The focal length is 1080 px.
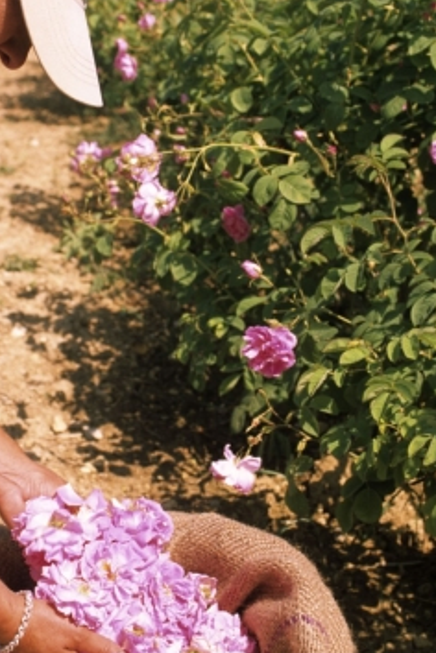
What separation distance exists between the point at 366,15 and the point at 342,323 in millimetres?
706

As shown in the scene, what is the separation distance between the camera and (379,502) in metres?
2.11

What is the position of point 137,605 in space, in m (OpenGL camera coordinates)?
(-0.14, -0.47, -1.84)

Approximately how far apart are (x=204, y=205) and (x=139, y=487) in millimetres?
771

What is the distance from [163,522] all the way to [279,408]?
853 mm

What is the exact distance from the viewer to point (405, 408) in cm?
191

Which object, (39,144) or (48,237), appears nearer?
(48,237)

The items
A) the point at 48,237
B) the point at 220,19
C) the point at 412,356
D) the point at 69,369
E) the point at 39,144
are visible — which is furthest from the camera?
the point at 39,144

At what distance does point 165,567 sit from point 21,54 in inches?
36.6

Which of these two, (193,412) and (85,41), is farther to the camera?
(193,412)

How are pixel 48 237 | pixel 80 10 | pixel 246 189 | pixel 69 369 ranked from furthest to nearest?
pixel 48 237
pixel 69 369
pixel 246 189
pixel 80 10

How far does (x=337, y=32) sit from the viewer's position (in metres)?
2.38

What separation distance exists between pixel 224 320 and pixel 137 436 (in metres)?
0.78

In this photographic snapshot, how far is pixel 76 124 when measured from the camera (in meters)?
5.86

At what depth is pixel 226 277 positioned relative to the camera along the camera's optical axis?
258cm

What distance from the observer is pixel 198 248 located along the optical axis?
280 centimetres

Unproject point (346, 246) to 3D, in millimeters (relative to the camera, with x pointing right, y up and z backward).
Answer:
(275, 172, -2307)

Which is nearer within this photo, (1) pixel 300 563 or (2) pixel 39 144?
(1) pixel 300 563

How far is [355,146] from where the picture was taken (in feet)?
7.90

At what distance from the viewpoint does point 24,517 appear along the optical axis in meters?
1.85

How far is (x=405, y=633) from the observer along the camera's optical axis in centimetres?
243

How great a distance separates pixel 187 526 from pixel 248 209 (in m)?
0.82

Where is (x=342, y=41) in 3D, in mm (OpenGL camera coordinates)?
(277, 633, -2366)
